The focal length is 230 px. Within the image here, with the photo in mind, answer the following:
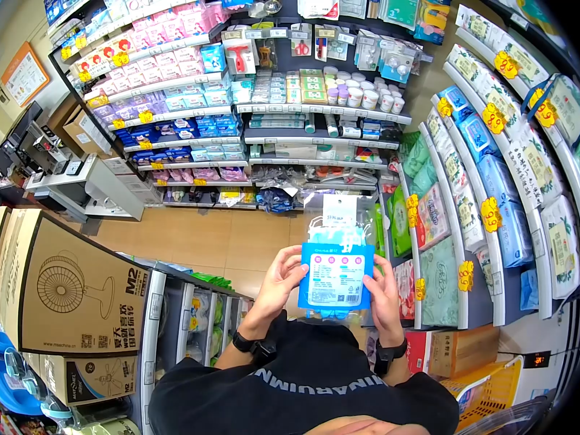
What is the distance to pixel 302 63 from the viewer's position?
0.973m

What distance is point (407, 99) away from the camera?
3.700 ft

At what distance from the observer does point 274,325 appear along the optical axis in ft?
1.964

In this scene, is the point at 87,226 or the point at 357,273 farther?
the point at 87,226

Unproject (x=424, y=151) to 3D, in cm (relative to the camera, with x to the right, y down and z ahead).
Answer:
(65.3, -30.8, 90.0)

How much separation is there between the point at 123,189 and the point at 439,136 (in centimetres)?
222.2

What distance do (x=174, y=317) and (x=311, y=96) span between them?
1.043m

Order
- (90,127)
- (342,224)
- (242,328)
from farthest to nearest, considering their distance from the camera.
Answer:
1. (90,127)
2. (342,224)
3. (242,328)

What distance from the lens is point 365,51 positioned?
0.787m

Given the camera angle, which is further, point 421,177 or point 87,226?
point 87,226

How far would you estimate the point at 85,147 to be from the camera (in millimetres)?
1112

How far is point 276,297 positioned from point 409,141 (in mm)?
1382

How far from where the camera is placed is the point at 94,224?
1774mm

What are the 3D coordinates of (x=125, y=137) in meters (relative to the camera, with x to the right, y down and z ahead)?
(-1.067, -0.538, 1.115)

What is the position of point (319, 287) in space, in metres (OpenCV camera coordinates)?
(0.059, 0.135, 0.418)

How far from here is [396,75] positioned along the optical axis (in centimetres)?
79.1

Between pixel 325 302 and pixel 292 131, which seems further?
pixel 292 131

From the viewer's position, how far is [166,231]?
1.801 meters

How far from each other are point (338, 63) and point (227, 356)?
4.156 feet

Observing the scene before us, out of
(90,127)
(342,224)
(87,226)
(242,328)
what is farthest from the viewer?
(87,226)

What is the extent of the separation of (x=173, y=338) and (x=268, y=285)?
1.238 feet

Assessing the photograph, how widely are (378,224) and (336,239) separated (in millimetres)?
1175

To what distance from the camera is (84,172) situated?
1.093m
